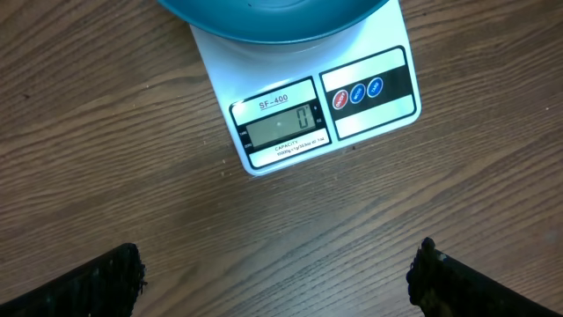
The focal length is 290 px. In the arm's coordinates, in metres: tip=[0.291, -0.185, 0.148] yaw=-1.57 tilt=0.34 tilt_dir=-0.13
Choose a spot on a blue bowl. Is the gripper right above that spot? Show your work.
Blue bowl: pixel (252, 21)
Spot straight below the gripper: (273, 176)
Gap right in the picture ~ -0.015 m
Gap up in the picture ~ 0.114 m
Picture right, in the arm's axes = (cos(yaw), sin(yaw)) = (cos(-1.57), sin(-1.57)) = (0.001, -1.000)
Picture up, in the arm's axes = (-sin(yaw), cos(yaw)) = (1.000, 0.001)
Move = gap right * picture right + gap up * picture up = -0.015 * (0.001, -1.000) + 0.114 * (1.000, 0.001) = (0.114, 0.015) m
Goal = tip + move = (0.291, -0.185) + (0.114, 0.015) = (0.405, -0.170) m
Distance to move = sqrt(0.114**2 + 0.015**2) = 0.115 m
Lined up (within 0.02 m)? 0.115 >= 0.02, so no
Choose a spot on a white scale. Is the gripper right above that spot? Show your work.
White scale: pixel (315, 95)
Spot straight below the gripper: (273, 176)
Gap right in the picture ~ 0.032 m
Gap up in the picture ~ 0.067 m
Picture right, in the arm's axes = (cos(yaw), sin(yaw)) = (cos(-1.57), sin(-1.57)) = (0.001, -1.000)
Picture up, in the arm's axes = (-sin(yaw), cos(yaw)) = (1.000, 0.001)
Move = gap right * picture right + gap up * picture up = 0.032 * (0.001, -1.000) + 0.067 * (1.000, 0.001) = (0.067, -0.032) m
Goal = tip + move = (0.291, -0.185) + (0.067, -0.032) = (0.358, -0.217) m
Distance to move = sqrt(0.067**2 + (-0.032)**2) = 0.074 m
Lined up (within 0.02 m)? 0.074 >= 0.02, so no
